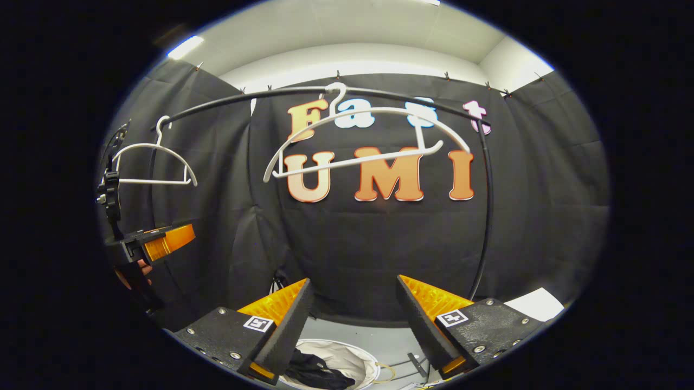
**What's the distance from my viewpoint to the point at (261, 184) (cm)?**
107.8 cm

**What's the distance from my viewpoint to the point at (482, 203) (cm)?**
79.7 cm

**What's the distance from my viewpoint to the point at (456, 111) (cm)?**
33.5 cm

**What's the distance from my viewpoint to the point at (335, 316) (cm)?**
109.6 cm

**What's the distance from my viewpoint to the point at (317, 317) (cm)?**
112.8 cm

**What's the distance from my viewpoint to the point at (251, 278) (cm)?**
95.6 cm

